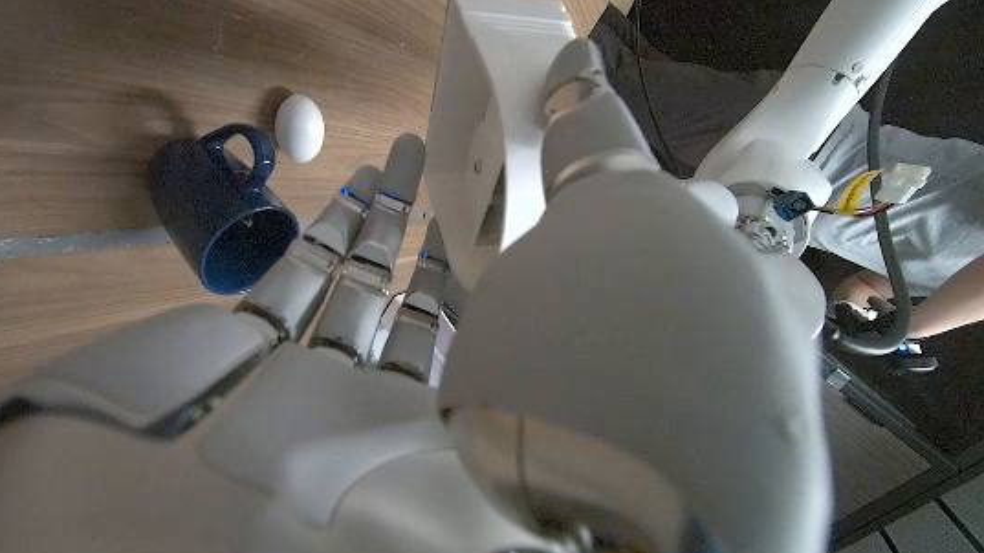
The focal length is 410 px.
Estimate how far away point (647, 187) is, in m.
0.071
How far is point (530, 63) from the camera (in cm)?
13.1
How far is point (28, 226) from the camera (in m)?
0.292
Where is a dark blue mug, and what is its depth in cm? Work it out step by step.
Location: (206, 180)
Edges: (167, 230), (274, 195)
Size in pixels = √((274 − 167)² + (230 − 195)²) = 113 px
True size ≈ 8.2 cm
Distance = focal length × true size / size in pixels = 410 × 8.2 / 113 = 29.8 cm
